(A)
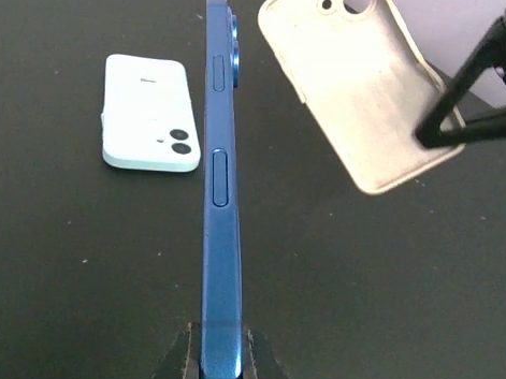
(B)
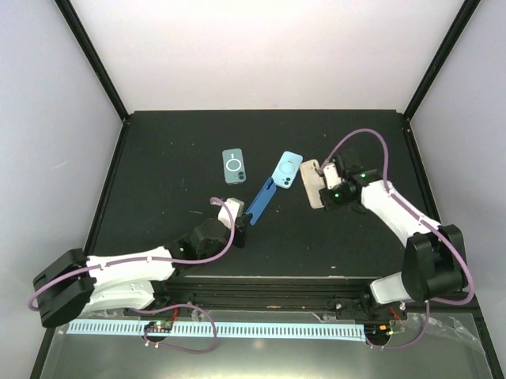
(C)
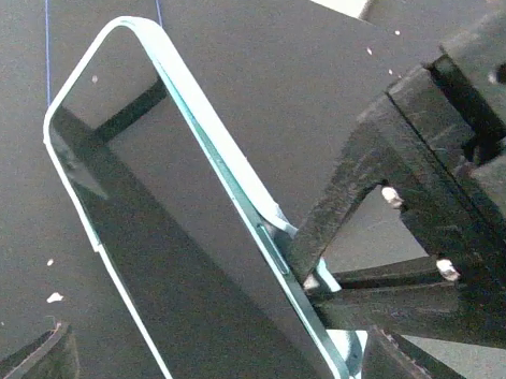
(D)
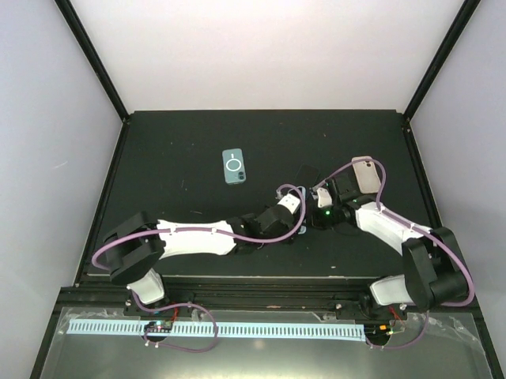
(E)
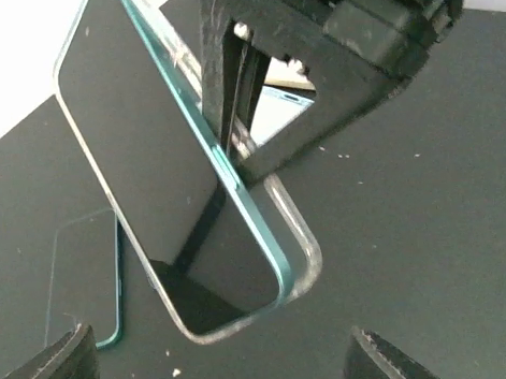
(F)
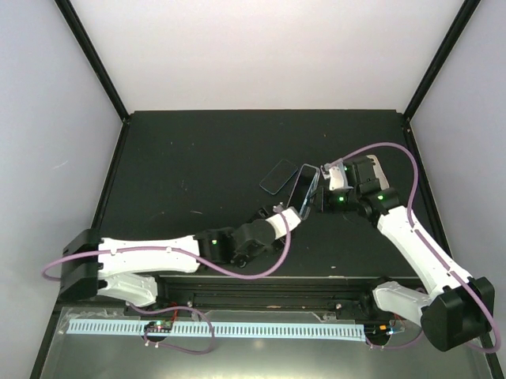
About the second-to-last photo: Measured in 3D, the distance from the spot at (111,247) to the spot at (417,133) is thirty-one centimetres.
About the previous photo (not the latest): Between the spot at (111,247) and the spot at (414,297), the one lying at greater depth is the spot at (111,247).
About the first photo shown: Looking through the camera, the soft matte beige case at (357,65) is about thirty centimetres away.
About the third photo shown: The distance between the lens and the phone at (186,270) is fifteen centimetres.
